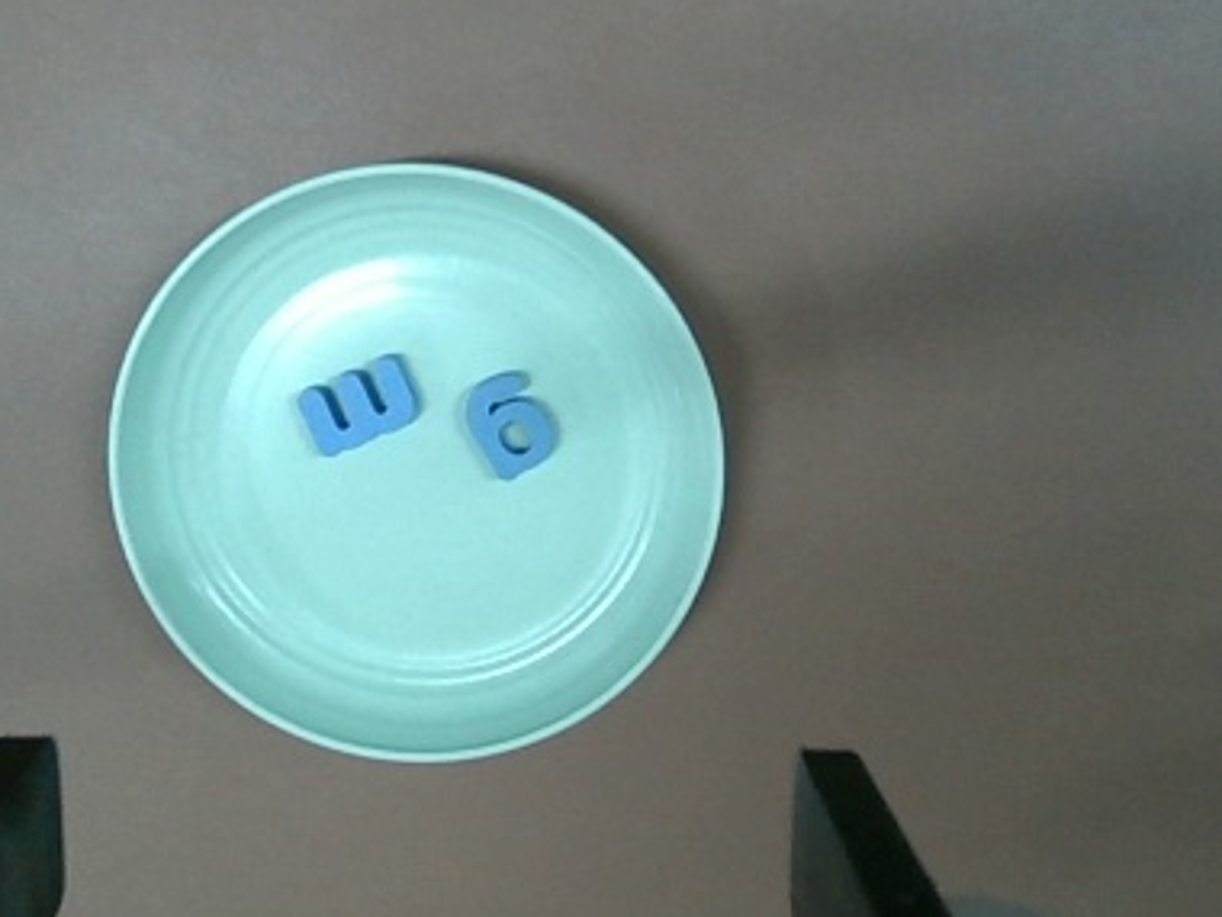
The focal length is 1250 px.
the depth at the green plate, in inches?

approx. 16.6 inches

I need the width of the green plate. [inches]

approx. 7.8 inches

